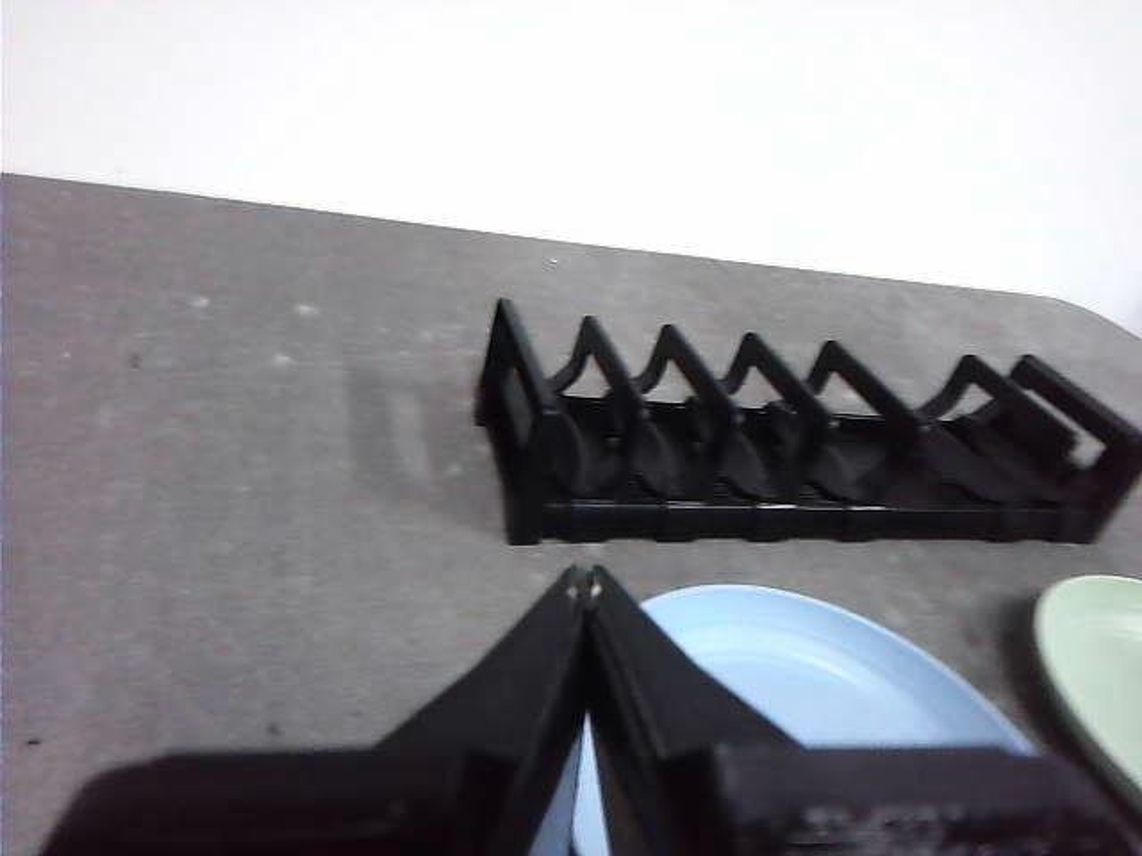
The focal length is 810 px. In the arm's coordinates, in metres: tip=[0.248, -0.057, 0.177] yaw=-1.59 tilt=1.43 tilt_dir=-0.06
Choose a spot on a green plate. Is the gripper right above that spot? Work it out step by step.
Green plate: at (1100, 678)
Going straight down, the gripper lands: below the picture
Offset right in the picture ≈ 0.308 m
Offset up in the picture ≈ 0.196 m
Picture right, in the arm's axes = (cos(yaw), sin(yaw)) = (cos(-1.59), sin(-1.59)) = (-0.019, -1.000)
Picture up, in the arm's axes = (-sin(yaw), cos(yaw)) = (1.000, -0.019)
Move = offset right × picture right + offset up × picture up = 0.308 × (-0.019, -1.000) + 0.196 × (1.000, -0.019) = (0.190, -0.312) m
Target = tip + move = (0.248, -0.057) + (0.190, -0.312) = (0.438, -0.369) m
Length of the move = √(0.190² + (-0.312)²) = 0.365 m
Lined up (within 0.02 m)? 0.365 ≥ 0.02, so no
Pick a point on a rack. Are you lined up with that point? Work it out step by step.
Rack: at (802, 457)
Going straight down, the gripper lands: below the picture
Offset right in the picture ≈ 0.149 m
Offset up in the picture ≈ 0.273 m
Picture right, in the arm's axes = (cos(yaw), sin(yaw)) = (cos(-1.59), sin(-1.59)) = (-0.019, -1.000)
Picture up, in the arm's axes = (-sin(yaw), cos(yaw)) = (1.000, -0.019)
Move = offset right × picture right + offset up × picture up = 0.149 × (-0.019, -1.000) + 0.273 × (1.000, -0.019) = (0.270, -0.154) m
Target = tip + move = (0.248, -0.057) + (0.270, -0.154) = (0.518, -0.211) m
Length of the move = √(0.270² + (-0.154)²) = 0.311 m
Lined up (within 0.02 m)? 0.311 ≥ 0.02, so no
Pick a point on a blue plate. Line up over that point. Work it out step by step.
Blue plate: at (802, 689)
Going straight down, the gripper lands: below the picture
Offset right in the picture ≈ 0.137 m
Offset up in the picture ≈ 0.153 m
Picture right, in the arm's axes = (cos(yaw), sin(yaw)) = (cos(-1.59), sin(-1.59)) = (-0.019, -1.000)
Picture up, in the arm's axes = (-sin(yaw), cos(yaw)) = (1.000, -0.019)
Move = offset right × picture right + offset up × picture up = 0.137 × (-0.019, -1.000) + 0.153 × (1.000, -0.019) = (0.150, -0.140) m
Target = tip + move = (0.248, -0.057) + (0.150, -0.140) = (0.398, -0.197) m
Length of the move = √(0.150² + (-0.140)²) = 0.205 m
Already lined up (within 0.02 m)? 0.205 ≥ 0.02, so no
